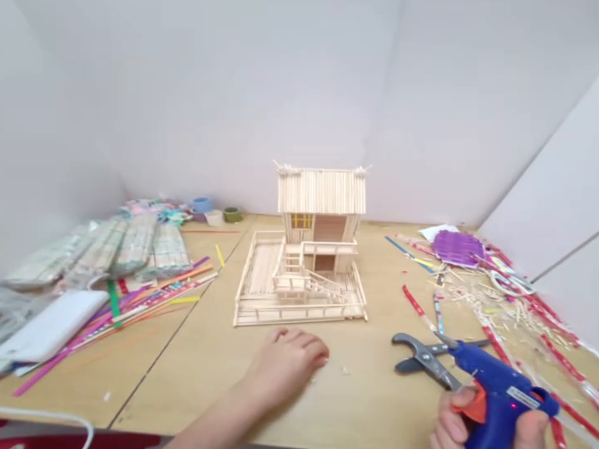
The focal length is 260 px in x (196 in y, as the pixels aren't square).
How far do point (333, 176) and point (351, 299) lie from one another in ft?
1.016

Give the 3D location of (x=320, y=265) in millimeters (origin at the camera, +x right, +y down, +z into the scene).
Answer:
(51, 126, 588)

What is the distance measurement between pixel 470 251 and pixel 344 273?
34.3cm

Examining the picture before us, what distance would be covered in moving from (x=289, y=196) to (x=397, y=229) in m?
0.414

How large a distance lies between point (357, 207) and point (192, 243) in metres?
0.436

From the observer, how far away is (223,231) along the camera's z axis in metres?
0.730

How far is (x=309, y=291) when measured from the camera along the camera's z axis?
0.443 m

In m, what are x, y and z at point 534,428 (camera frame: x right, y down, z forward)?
(0.179, 0.207, 0.160)

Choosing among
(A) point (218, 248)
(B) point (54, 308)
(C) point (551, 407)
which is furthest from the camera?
(A) point (218, 248)

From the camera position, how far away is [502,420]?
6.90 inches

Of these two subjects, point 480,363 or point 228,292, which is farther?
point 228,292

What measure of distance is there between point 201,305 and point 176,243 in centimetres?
23.7

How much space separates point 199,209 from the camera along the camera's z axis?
0.752 meters

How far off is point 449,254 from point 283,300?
0.440 metres

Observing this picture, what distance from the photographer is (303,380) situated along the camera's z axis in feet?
1.057

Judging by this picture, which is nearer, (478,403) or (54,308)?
(478,403)

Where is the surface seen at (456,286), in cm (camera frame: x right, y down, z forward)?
(34.2, 17.8, 51.2)

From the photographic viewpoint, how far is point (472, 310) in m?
0.447

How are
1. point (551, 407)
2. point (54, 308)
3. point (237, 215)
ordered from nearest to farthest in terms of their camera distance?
point (551, 407)
point (54, 308)
point (237, 215)

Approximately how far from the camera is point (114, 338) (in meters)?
0.433

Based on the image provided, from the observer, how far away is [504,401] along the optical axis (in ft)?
0.587

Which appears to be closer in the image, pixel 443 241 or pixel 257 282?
pixel 257 282

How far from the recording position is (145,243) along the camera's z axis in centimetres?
58.8
